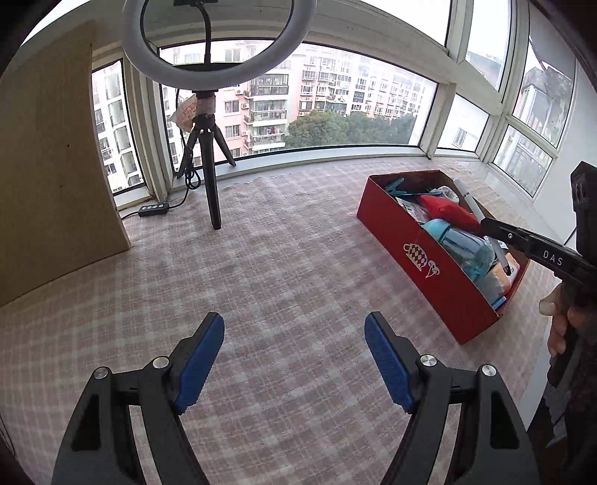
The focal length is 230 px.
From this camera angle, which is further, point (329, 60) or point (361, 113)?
point (361, 113)

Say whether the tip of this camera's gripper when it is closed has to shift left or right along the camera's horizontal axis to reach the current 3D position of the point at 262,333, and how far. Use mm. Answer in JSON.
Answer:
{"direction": "left", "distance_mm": 38}

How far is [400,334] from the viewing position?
26.9 cm

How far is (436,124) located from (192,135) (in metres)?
0.807

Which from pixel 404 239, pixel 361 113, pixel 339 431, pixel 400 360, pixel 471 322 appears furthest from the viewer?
pixel 361 113

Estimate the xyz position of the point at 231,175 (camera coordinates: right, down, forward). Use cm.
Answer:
(-13.9, -17.0, 47.0)

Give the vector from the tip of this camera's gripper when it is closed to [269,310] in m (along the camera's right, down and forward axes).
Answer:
(-0.031, 0.037, 0.149)

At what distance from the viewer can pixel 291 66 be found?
1.228 feet

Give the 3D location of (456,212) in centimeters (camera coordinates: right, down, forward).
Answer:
(23.5, -6.0, 26.9)

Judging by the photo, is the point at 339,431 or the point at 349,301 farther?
the point at 349,301

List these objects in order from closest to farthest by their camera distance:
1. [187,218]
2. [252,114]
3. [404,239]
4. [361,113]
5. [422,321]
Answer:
[422,321], [404,239], [187,218], [252,114], [361,113]

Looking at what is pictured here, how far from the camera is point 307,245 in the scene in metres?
0.359

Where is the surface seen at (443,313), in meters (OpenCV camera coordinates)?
(0.220, 0.089, 0.279)

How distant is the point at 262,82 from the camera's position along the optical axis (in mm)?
382

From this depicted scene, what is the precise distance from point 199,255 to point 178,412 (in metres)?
0.296

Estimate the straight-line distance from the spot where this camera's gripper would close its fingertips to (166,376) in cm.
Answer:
8.1

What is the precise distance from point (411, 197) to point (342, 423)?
37.3cm

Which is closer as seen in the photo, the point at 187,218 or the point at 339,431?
the point at 339,431

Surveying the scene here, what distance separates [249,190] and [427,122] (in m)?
0.719

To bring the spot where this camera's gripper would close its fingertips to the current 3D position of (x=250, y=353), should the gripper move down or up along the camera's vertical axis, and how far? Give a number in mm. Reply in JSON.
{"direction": "down", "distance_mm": 79}

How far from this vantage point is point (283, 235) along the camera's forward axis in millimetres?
370

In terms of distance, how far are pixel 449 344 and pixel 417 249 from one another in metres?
0.151

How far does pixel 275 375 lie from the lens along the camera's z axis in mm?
227

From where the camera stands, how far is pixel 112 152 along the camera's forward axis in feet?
1.060

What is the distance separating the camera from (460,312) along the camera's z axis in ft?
0.810

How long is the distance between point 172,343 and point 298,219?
281mm

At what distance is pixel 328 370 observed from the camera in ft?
0.769
